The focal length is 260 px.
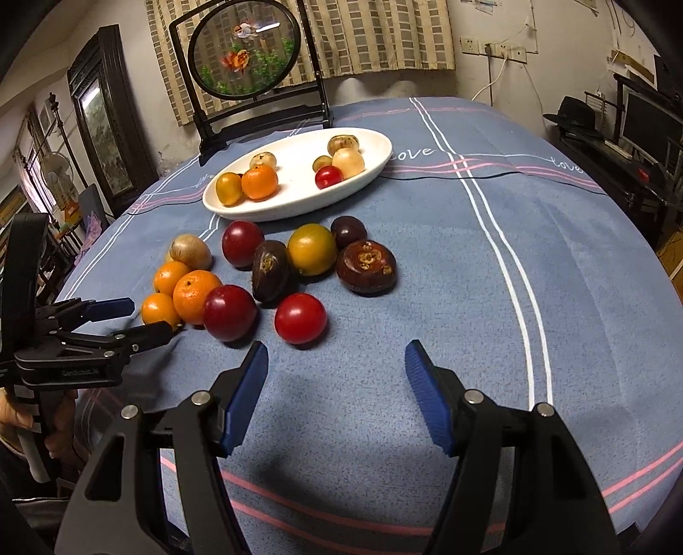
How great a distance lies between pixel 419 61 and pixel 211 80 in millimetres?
781

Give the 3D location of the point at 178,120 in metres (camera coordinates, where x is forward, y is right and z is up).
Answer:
(1.081, -0.903, 0.895)

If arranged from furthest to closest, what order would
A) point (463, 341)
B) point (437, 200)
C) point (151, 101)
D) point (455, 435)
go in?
1. point (151, 101)
2. point (437, 200)
3. point (463, 341)
4. point (455, 435)

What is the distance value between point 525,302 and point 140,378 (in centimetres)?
29.0

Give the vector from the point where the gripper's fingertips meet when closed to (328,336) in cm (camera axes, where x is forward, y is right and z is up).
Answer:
(3.2, -0.7, 0.1)

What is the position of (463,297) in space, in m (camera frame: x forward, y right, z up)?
(0.158, 0.082, -0.012)

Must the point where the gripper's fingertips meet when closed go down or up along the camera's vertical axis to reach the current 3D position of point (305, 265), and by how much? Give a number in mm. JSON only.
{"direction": "up", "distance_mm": 46}

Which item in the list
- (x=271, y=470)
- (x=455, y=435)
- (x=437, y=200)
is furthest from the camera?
(x=437, y=200)

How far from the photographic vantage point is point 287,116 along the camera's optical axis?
557 millimetres

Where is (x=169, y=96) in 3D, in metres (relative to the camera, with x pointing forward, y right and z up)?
(0.961, -0.936, 1.013)

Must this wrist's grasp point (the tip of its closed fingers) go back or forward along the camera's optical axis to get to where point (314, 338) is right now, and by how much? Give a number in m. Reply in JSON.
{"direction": "forward", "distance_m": 0.022}

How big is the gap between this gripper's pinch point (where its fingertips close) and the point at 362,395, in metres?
0.03

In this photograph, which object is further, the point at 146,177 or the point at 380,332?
the point at 146,177

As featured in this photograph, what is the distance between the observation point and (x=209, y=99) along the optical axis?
99.8 cm

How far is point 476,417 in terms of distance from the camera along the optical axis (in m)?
0.06

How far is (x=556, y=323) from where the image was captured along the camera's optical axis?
124mm

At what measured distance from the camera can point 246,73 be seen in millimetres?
472

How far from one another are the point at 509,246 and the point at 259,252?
0.19 metres

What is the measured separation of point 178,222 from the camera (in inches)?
13.36

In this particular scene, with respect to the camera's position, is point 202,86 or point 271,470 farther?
point 202,86

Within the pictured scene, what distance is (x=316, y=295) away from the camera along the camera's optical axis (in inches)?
7.35

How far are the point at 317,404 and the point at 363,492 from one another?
0.181 feet

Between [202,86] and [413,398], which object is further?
[202,86]

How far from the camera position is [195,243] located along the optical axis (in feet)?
0.72

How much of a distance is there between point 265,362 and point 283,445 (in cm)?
4.7

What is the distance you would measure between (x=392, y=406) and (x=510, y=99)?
1394mm

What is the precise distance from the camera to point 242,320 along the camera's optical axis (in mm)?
159
